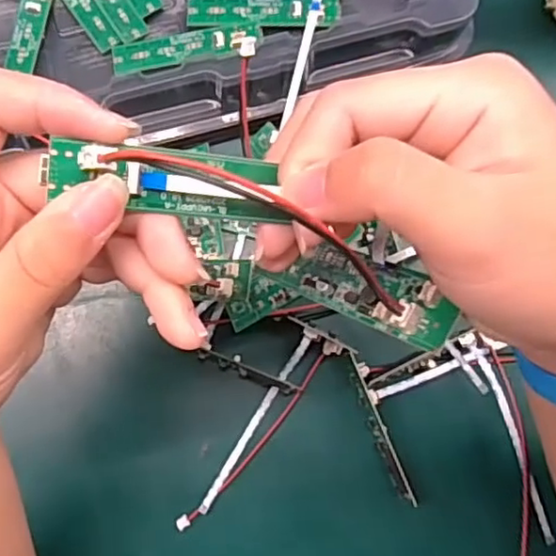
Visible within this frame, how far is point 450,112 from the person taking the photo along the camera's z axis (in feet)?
0.532

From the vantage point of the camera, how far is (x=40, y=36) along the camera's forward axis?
0.342 meters

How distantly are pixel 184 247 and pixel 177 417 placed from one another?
209mm

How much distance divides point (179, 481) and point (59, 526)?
7.3cm

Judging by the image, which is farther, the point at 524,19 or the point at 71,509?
the point at 524,19

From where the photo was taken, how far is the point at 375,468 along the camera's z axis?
1.164 ft

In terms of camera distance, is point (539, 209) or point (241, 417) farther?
point (241, 417)

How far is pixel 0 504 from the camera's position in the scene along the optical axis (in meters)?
0.228

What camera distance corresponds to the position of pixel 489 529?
35.7cm

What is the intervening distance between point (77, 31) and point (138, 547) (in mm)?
299

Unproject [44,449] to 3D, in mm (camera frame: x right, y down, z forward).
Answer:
(-136, 99, 342)

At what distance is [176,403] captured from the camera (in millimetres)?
354

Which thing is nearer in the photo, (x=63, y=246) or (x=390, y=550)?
(x=63, y=246)

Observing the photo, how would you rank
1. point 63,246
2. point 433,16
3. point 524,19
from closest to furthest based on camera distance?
point 63,246
point 433,16
point 524,19

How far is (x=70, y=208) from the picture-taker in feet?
0.490

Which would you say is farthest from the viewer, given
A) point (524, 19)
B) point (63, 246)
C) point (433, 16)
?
point (524, 19)

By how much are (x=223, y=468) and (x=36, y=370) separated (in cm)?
12.1

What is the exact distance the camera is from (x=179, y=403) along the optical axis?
35.5 centimetres

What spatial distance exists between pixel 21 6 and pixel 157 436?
0.263 m

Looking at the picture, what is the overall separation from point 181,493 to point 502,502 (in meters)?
0.173

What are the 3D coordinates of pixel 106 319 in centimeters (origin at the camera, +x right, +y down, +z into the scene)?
(-10.3, 2.5, 35.3)

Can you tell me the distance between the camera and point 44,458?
0.341 metres

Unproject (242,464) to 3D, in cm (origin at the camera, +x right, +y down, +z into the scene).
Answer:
(-2.3, 10.4, 35.0)
